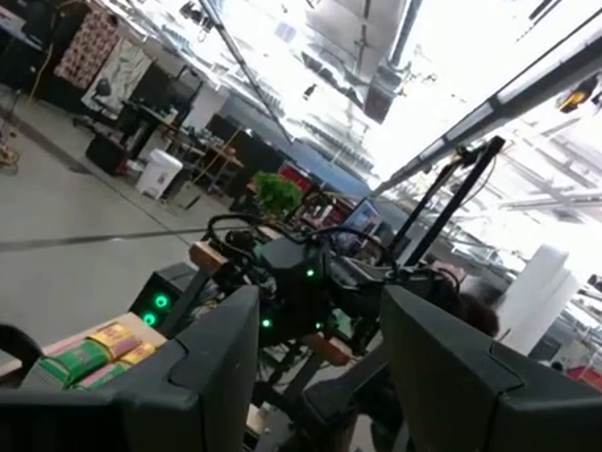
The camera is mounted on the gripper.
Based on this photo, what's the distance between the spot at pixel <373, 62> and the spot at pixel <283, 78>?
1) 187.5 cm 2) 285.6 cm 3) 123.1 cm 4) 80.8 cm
3
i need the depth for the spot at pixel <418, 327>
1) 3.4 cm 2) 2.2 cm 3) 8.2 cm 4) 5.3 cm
3
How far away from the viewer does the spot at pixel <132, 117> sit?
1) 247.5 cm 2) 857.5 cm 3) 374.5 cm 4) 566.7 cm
4
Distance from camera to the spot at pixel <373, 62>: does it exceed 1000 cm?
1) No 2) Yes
1
